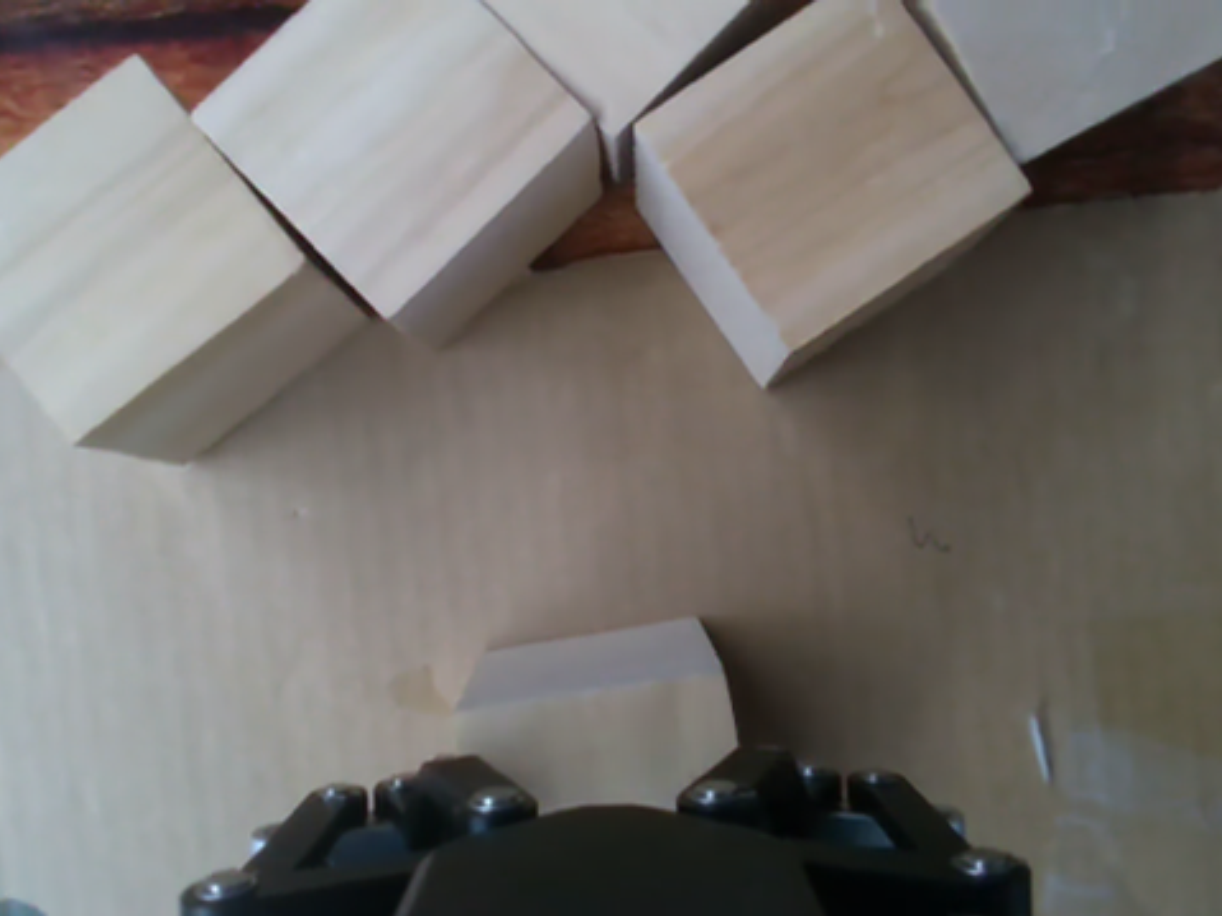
1. Which arrow key, right or left, moves a cursor on this image from the tiny wooden cube seen at [151, 304] toward the small block seen at [401, 128]?
right
2. Of the small block seen at [401, 128] and the tiny wooden cube seen at [151, 304], how many sit further left in the photo than the tiny wooden cube seen at [151, 304]: one or none?
none
